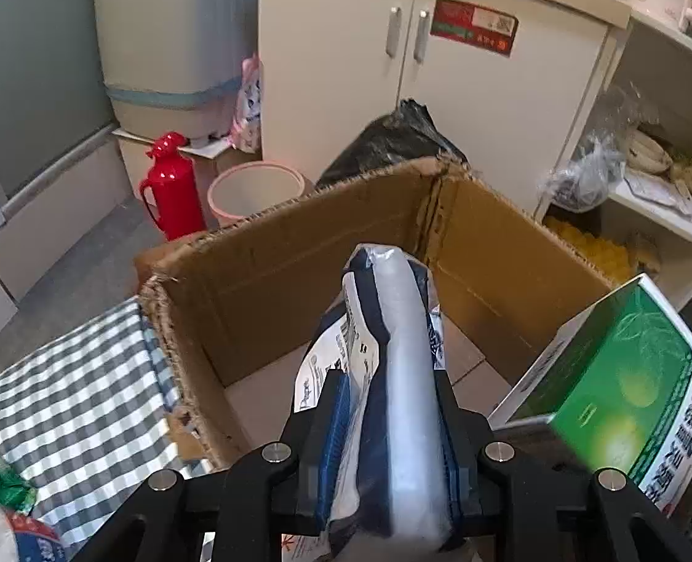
(1) Estimate the distance between the camera and the open cardboard box @ (301, 257). Give it in centimetres. No need to be exact. Just the number.
Solution: 25
(2) how much deeper in the frame is the pink bin @ (254, 190) than the black bag @ (393, 141)
Give it in centimetres. No need to be exact. Just the number.
Solution: 28
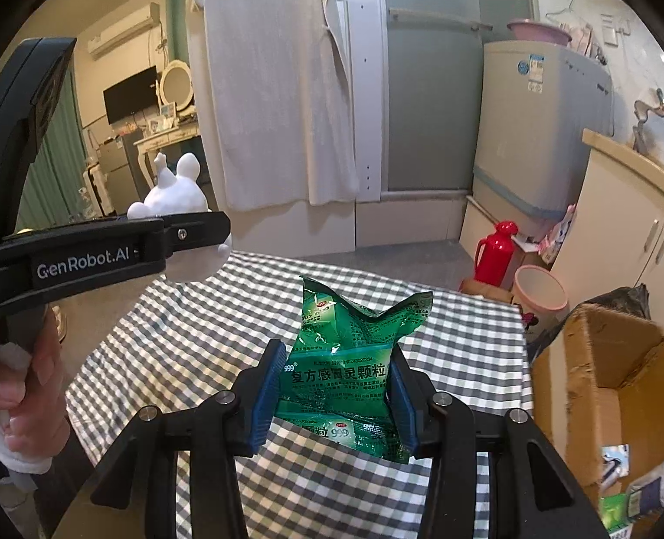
(3) Estimate the distance between the camera and the green foil sachet @ (351, 360). Give it in centimetres. No need to be exact. Just the number.
Solution: 10
